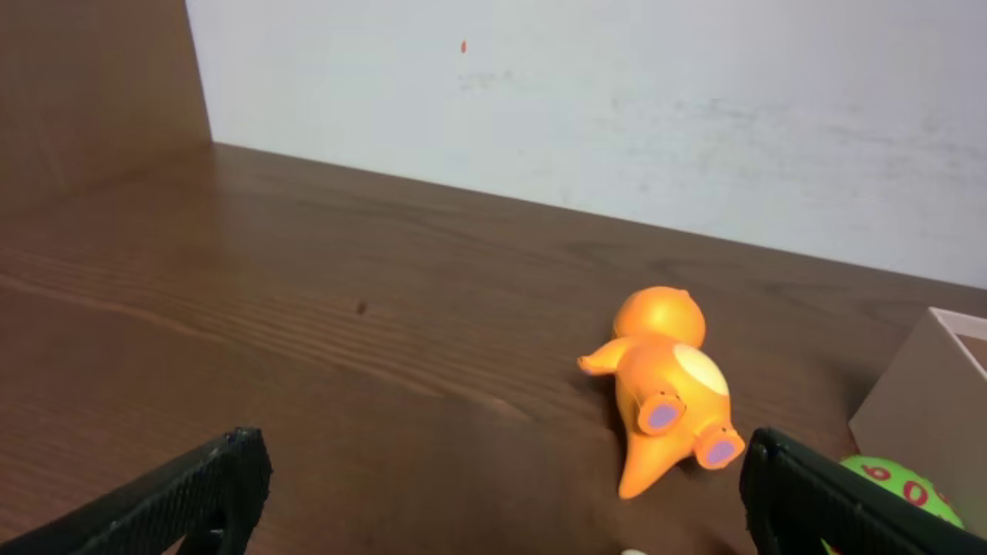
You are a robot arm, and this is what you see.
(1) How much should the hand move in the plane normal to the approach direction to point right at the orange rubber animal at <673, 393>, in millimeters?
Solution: Go 94 mm right and 101 mm down.
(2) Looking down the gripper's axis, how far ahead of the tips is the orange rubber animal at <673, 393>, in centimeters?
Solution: Approximately 14.2 cm.
